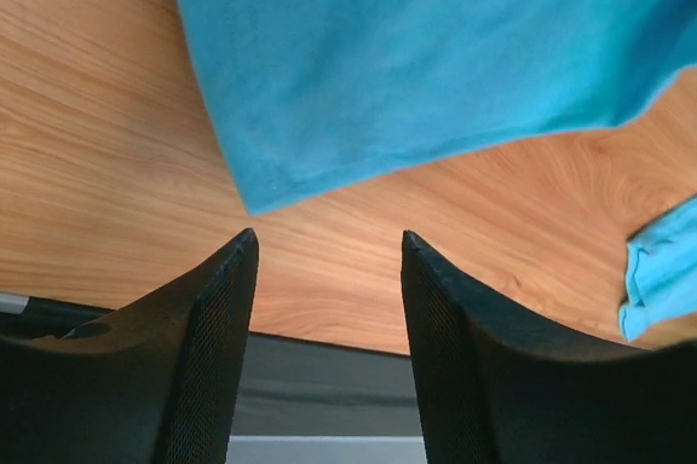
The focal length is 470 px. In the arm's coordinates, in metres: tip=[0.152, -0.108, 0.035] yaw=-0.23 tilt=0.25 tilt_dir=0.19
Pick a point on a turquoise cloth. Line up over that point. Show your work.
Turquoise cloth: at (668, 256)
Where the gripper would land: (311, 187)
Offset right in the image ≈ 0.212 m
Offset up in the image ≈ -0.104 m
Image right, in the arm's axes = (cos(yaw), sin(yaw)) = (cos(-0.23), sin(-0.23)) = (0.974, -0.228)
Image up, in the arm's axes = (-sin(yaw), cos(yaw)) = (0.228, 0.974)
Move = offset right × image right + offset up × image up = 0.212 × (0.974, -0.228) + (-0.104) × (0.228, 0.974) = (0.183, -0.150) m
Target = tip + move = (0.152, -0.108) + (0.183, -0.150) = (0.335, -0.258) m
Length of the move = √(0.183² + (-0.150)²) = 0.237 m
Lined up before moving (within 0.02 m)? 0.237 ≥ 0.02, so no
